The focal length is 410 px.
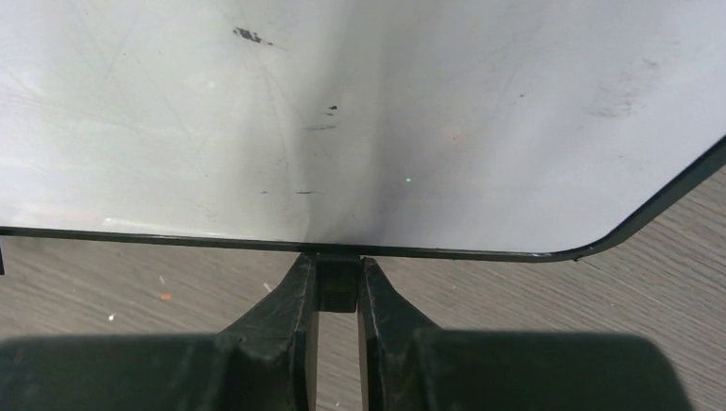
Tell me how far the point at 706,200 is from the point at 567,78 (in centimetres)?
14.3

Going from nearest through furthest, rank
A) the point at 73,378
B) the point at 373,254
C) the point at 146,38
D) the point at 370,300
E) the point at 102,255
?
1. the point at 73,378
2. the point at 146,38
3. the point at 370,300
4. the point at 373,254
5. the point at 102,255

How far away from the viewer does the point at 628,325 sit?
195 millimetres

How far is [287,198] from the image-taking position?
11.3cm

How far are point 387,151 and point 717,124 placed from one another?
0.242ft

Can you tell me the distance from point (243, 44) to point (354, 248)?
73 mm

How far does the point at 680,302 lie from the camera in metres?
0.192

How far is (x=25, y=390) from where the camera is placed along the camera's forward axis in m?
0.030

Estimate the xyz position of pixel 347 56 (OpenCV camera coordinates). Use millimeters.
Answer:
(-3, -29, 81)

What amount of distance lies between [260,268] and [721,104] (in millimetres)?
160

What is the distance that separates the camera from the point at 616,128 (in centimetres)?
9.6

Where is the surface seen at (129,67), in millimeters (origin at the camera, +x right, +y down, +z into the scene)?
(-48, -28, 82)

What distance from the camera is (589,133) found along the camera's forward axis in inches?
3.82

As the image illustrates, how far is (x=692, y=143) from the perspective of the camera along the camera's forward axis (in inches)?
3.89

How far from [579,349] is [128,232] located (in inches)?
5.25

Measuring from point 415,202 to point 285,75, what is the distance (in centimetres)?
5.2

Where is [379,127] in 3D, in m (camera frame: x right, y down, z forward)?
(0.004, -0.018, 0.095)

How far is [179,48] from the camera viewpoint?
7.9cm

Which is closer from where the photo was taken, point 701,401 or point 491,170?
point 491,170

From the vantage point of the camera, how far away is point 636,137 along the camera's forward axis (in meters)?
0.098

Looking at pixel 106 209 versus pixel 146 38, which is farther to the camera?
pixel 106 209

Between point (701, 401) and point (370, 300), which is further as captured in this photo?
point (701, 401)

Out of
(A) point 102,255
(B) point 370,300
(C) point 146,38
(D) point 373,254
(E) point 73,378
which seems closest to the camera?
(E) point 73,378
